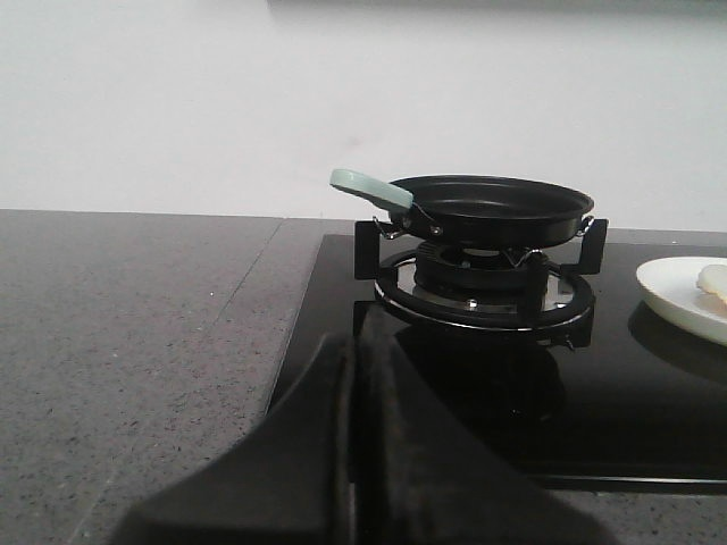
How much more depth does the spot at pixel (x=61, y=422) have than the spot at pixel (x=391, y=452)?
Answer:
215mm
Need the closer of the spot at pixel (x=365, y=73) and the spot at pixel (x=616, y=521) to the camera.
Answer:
the spot at pixel (x=616, y=521)
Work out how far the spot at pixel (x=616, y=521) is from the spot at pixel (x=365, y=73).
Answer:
570mm
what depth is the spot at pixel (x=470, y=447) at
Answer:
77mm
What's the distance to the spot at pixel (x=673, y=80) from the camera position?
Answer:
690mm
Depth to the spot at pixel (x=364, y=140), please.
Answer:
712mm
